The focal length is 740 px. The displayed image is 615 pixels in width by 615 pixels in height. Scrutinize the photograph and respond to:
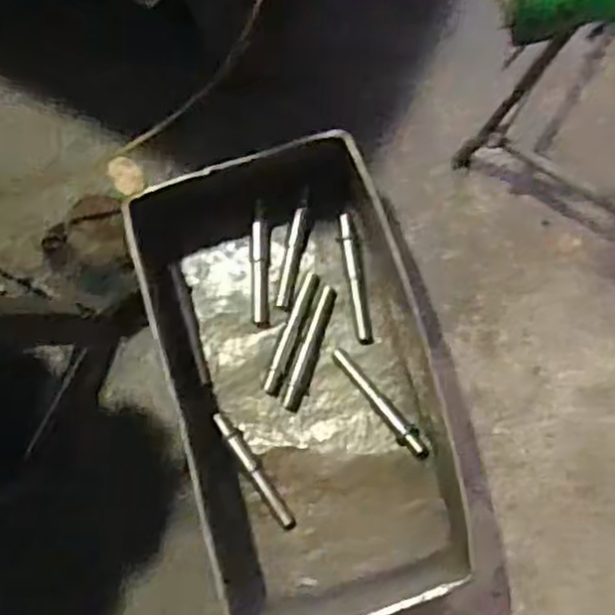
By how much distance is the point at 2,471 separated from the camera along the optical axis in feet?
3.469

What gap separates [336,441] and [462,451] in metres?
0.184

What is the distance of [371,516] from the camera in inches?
42.06

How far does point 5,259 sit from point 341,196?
1.737 ft

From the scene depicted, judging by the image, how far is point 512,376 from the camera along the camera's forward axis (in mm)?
1106

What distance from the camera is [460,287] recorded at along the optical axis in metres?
1.119

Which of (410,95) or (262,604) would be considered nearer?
(262,604)

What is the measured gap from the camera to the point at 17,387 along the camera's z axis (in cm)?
107.1

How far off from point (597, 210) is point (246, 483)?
0.645 m

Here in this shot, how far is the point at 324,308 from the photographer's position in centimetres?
111.1

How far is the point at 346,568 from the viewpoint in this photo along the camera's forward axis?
3.456ft

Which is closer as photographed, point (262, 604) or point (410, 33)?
point (262, 604)

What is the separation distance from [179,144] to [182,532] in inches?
22.98

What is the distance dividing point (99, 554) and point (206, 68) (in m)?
0.721

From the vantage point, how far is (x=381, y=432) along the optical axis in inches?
42.66

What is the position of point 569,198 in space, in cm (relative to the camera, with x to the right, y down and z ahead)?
(38.6, -16.1, 110.1)

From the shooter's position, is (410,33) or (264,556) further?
(410,33)

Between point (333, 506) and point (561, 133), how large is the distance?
25.73 inches

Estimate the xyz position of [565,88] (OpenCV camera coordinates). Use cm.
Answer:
(39.1, -33.1, 112.9)

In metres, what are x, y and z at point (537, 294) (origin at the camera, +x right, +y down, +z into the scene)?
(0.340, -0.019, 1.110)

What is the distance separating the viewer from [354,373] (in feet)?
3.616
